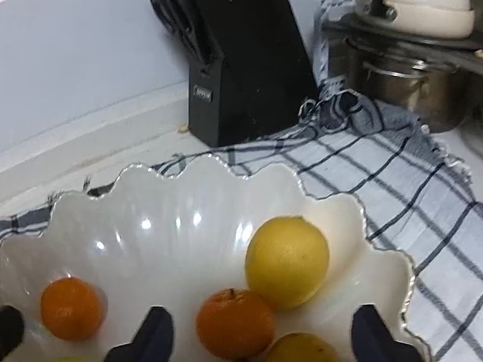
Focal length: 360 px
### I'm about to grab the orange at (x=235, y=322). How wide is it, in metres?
0.049 metres wide.

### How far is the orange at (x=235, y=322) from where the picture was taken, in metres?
I'd estimate 0.195 metres.

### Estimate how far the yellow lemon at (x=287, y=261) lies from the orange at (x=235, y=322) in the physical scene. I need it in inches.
1.8 inches

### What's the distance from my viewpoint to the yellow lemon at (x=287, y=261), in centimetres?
About 21.0 centimetres from the camera.

